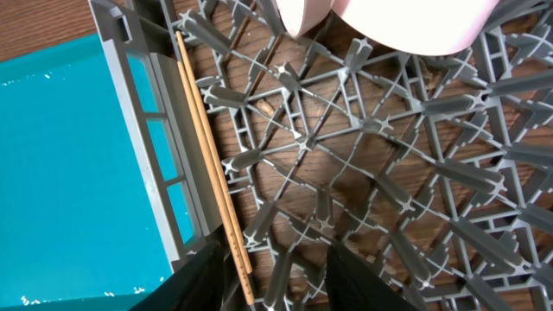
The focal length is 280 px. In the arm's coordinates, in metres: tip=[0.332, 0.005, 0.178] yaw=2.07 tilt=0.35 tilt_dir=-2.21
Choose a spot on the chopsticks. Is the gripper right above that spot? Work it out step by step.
Chopsticks: at (210, 160)
Going straight down, the gripper lands at: (303, 168)
Offset right in the picture ≈ -0.085 m
Offset up in the picture ≈ 0.010 m
Picture right, in the arm's axes = (cos(yaw), sin(yaw)) = (cos(2.07), sin(2.07)) = (-0.479, 0.878)
Picture up, in the arm's axes = (-sin(yaw), cos(yaw)) = (-0.878, -0.479)
Move = offset right × picture right + offset up × picture up = -0.085 × (-0.479, 0.878) + 0.010 × (-0.878, -0.479) = (0.032, -0.079) m
Goal = tip + move = (0.332, 0.005) + (0.032, -0.079) = (0.364, -0.074) m
Length of the move = √(0.032² + (-0.079)²) = 0.085 m
Lined up (within 0.02 m)? 0.085 ≥ 0.02, so no
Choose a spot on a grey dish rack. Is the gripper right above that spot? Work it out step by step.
Grey dish rack: at (362, 163)
Going straight down, the gripper lands at: (303, 168)
Offset right in the picture ≈ 0.055 m
Offset up in the picture ≈ 0.007 m
Picture right, in the arm's axes = (cos(yaw), sin(yaw)) = (cos(2.07), sin(2.07)) = (-0.479, 0.878)
Picture up, in the arm's axes = (-sin(yaw), cos(yaw)) = (-0.878, -0.479)
Move = offset right × picture right + offset up × picture up = 0.055 × (-0.479, 0.878) + 0.007 × (-0.878, -0.479) = (-0.032, 0.045) m
Goal = tip + move = (0.332, 0.005) + (-0.032, 0.045) = (0.300, 0.050) m
Length of the move = √((-0.032)² + 0.045²) = 0.055 m
Lined up (within 0.02 m)? 0.055 ≥ 0.02, so no
